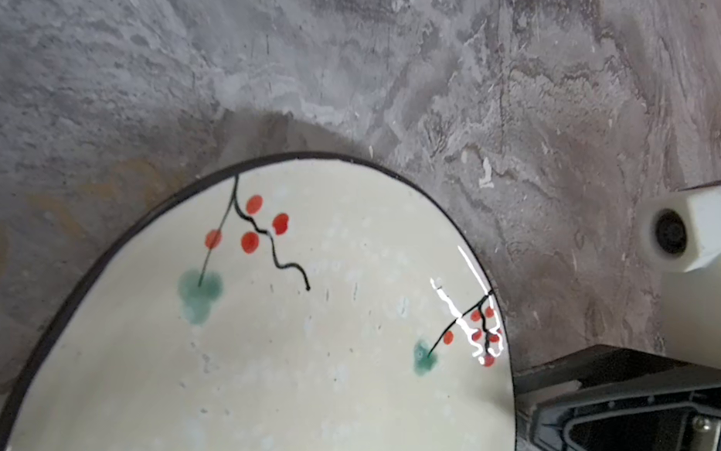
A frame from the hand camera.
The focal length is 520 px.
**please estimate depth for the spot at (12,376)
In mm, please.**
112 millimeters

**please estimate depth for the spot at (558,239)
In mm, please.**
294 millimeters

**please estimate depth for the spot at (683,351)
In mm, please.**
233 millimeters

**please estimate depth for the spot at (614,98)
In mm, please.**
354 millimeters

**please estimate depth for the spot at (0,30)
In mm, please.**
121 millimeters

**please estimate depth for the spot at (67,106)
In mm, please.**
128 millimeters

